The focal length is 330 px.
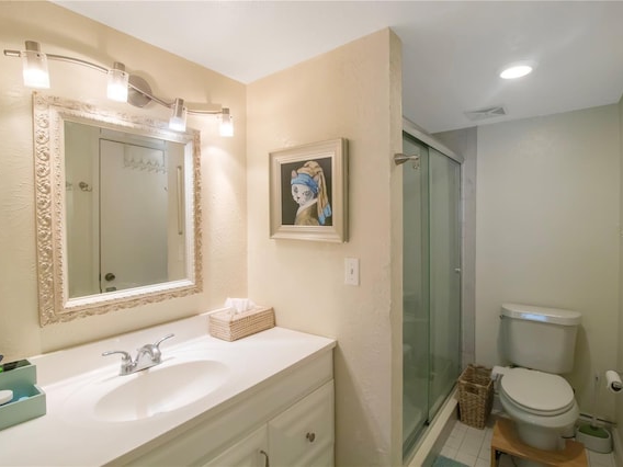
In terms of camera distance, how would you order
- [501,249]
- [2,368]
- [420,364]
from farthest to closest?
[501,249]
[420,364]
[2,368]

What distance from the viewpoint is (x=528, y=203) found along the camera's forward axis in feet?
7.94

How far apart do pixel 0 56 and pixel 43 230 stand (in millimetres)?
571

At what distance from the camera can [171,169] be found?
60.2 inches

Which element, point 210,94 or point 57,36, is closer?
point 57,36

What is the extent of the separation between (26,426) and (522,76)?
2450 millimetres

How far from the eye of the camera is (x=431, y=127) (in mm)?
2642

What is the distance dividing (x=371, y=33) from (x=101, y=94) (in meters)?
1.10

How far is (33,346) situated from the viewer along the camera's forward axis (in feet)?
3.74

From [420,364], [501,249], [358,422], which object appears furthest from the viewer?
[501,249]

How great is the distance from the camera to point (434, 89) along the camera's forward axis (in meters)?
1.90

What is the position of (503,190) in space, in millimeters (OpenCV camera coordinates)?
(1447, -325, 2510)

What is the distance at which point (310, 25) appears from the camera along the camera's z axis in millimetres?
1311

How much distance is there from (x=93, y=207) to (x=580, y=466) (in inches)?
106

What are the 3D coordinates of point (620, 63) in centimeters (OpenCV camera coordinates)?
(147, -81, 160)

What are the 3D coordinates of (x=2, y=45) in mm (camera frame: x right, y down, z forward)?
(-997, -607, 1066)

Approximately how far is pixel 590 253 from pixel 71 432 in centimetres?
286

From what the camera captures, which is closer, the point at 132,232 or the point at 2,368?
the point at 2,368

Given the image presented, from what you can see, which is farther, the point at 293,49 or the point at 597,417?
the point at 597,417

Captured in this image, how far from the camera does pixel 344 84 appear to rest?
145 centimetres

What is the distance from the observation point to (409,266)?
6.16 ft

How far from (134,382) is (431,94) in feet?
6.79

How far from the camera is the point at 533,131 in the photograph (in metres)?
2.38
